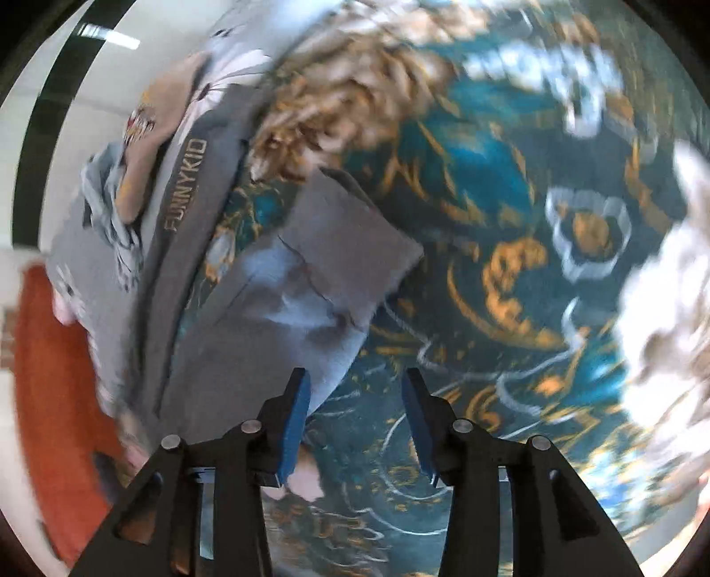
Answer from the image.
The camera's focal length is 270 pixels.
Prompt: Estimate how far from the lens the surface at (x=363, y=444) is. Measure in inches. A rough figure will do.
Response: 7 in

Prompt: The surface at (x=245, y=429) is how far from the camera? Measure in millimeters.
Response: 72 mm

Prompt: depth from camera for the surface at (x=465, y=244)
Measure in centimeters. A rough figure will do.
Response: 15 cm

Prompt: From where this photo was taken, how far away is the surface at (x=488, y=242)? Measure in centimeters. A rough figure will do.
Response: 14 cm

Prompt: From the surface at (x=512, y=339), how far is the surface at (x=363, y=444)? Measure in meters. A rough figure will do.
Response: 0.12 m

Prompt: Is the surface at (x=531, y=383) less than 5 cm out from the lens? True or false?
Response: false

